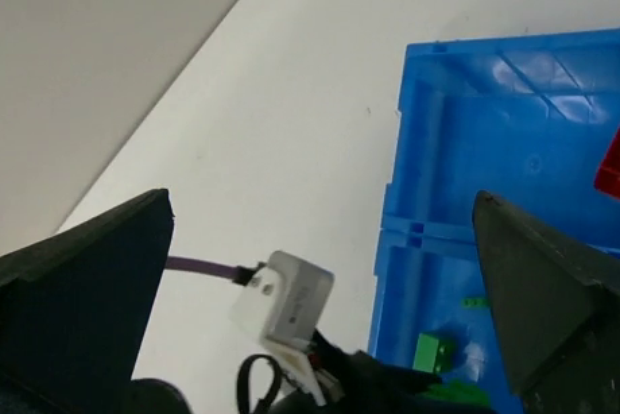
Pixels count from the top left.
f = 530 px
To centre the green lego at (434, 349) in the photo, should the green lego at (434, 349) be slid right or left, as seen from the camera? left
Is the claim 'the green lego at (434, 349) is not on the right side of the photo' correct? no
